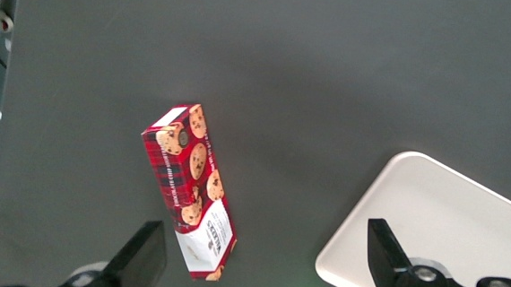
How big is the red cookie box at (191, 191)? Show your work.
Physical size ≈ 25.5 cm
Edge pixels: (169, 112), (216, 280)
Size in pixels = √((216 - 169)² + (280 - 112)²) = 174 px
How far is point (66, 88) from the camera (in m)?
0.512
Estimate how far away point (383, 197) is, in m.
0.509
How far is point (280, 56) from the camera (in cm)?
45.4
